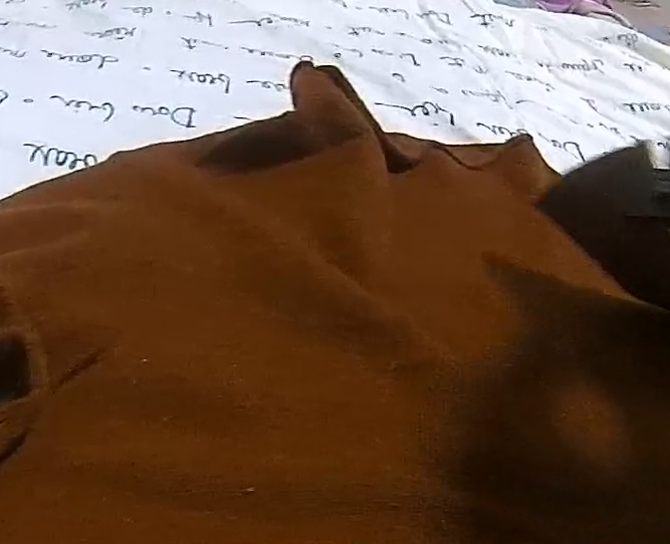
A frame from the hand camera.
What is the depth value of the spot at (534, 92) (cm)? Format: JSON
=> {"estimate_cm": 58.6}
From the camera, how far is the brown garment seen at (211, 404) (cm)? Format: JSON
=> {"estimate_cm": 21.6}
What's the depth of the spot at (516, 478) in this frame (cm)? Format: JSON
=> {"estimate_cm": 21.8}
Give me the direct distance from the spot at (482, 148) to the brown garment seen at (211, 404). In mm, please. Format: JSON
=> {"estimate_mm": 280}
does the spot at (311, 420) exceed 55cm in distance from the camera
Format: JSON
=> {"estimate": false}
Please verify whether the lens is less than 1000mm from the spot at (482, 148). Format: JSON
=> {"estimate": true}
